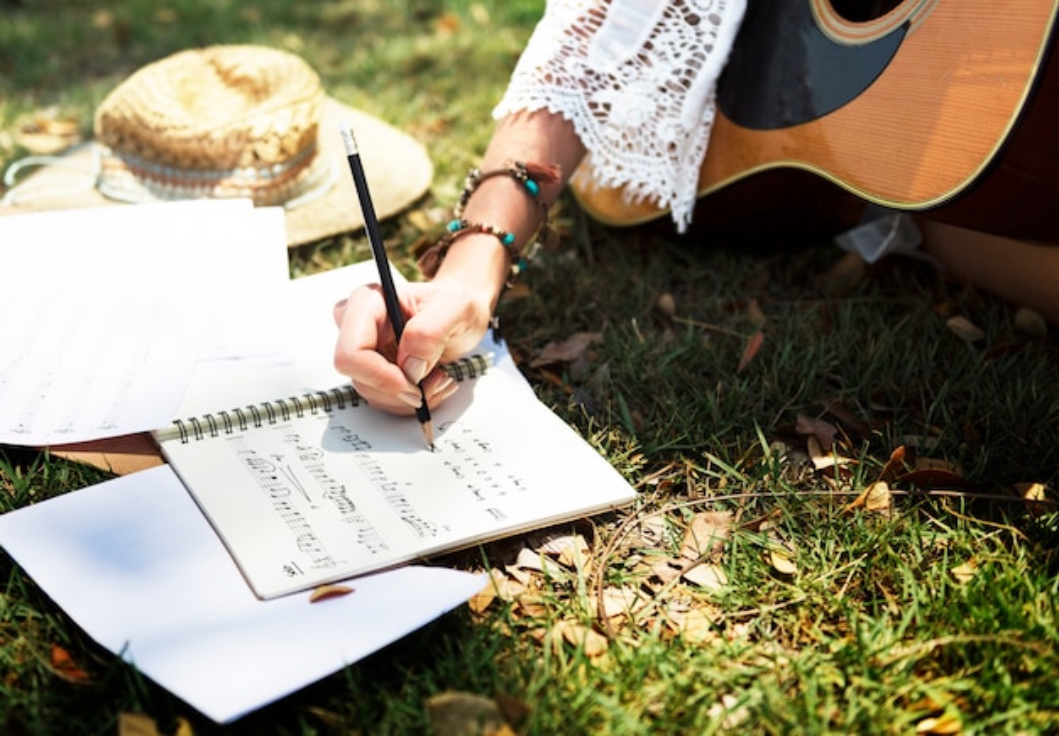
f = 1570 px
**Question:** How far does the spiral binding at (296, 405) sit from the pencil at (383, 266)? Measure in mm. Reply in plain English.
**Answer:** Around 92 mm, point to point.

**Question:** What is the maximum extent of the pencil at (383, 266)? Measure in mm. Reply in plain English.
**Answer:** Estimated 174 mm.

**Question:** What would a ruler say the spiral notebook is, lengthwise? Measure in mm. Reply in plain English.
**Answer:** 213 mm or so.

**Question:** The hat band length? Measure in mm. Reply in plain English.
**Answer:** I'd put the hat band at 165 mm.

